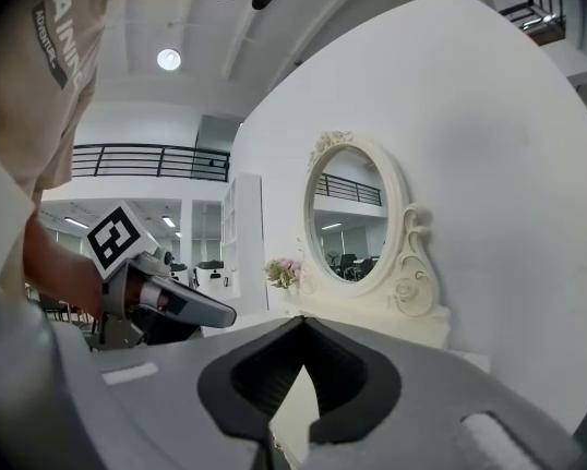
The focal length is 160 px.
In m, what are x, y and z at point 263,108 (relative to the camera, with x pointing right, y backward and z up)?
(-0.368, -1.674, 1.483)

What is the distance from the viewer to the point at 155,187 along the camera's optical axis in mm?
2669

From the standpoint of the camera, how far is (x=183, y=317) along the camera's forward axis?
15.2 centimetres

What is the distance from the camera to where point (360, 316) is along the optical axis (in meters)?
0.486

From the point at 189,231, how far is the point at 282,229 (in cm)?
253.0

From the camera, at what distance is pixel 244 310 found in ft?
4.267

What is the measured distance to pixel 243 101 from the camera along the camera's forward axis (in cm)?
383.1

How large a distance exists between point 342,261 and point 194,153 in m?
4.217

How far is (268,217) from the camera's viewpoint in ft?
4.478

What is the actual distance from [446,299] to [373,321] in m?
0.222

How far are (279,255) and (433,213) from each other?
3.192ft

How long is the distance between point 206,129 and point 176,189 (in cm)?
219.6

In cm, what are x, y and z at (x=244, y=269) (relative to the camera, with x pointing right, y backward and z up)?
(-41.3, -136.2, -29.4)

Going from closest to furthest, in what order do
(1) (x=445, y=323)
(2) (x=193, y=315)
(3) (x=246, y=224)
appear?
(2) (x=193, y=315)
(1) (x=445, y=323)
(3) (x=246, y=224)

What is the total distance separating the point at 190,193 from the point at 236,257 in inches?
96.26

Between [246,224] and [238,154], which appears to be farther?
[238,154]

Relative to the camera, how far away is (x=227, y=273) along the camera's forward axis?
1.907 m

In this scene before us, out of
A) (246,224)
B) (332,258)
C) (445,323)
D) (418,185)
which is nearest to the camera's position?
(445,323)

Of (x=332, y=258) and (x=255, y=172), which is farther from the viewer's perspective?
(x=255, y=172)

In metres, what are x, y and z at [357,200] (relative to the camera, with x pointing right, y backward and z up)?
(0.250, -0.617, 0.139)

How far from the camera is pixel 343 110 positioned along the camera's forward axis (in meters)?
0.643

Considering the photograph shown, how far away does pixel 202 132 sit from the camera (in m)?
3.780
